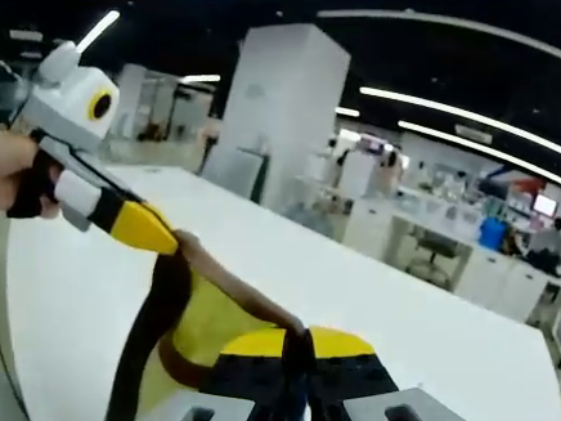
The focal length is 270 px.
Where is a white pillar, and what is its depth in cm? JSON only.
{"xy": [277, 130], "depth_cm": 296.5}
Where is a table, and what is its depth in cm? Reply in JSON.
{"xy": [431, 336], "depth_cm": 62.7}
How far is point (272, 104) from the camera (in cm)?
300.4
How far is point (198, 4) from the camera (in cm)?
269.7
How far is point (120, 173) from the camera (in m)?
1.36
